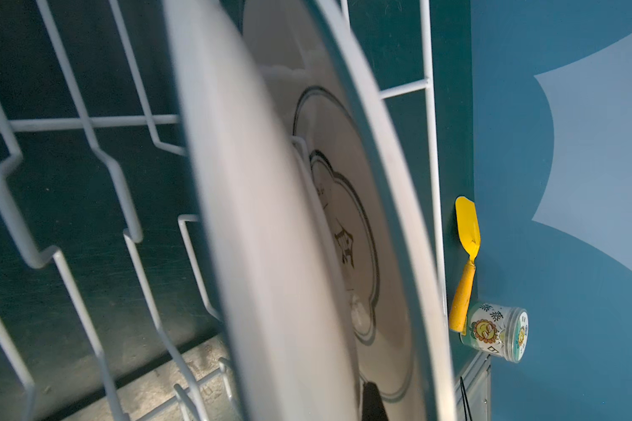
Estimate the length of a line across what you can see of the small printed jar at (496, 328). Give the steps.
Physical size: about 7.5 cm
Edges: (489, 352), (503, 307)
Apparent size = sqrt((503 - 489)^2 + (352 - 307)^2) = 47 px
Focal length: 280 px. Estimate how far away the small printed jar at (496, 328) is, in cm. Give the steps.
Distance from the camera = focal length * physical size / apparent size = 280 * 7.5 / 47 = 44.7 cm
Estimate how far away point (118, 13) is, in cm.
14.2
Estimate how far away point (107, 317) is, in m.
0.155
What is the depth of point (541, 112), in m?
0.443
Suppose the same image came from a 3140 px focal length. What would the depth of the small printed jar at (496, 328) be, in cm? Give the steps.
Distance from the camera = focal length * physical size / apparent size = 3140 * 7.5 / 47 = 501.1 cm
